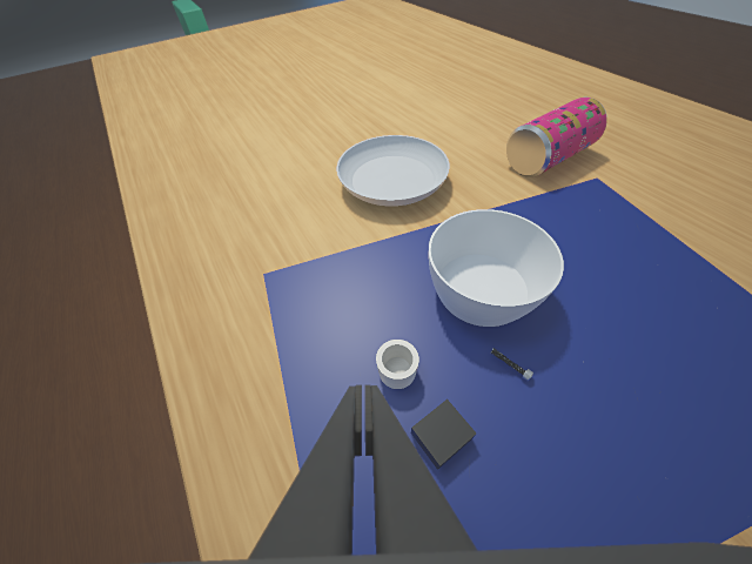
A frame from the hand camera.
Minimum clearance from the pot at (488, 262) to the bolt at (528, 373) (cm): 2
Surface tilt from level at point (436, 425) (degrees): 0
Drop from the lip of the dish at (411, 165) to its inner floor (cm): 2
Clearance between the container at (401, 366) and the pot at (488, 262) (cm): 5
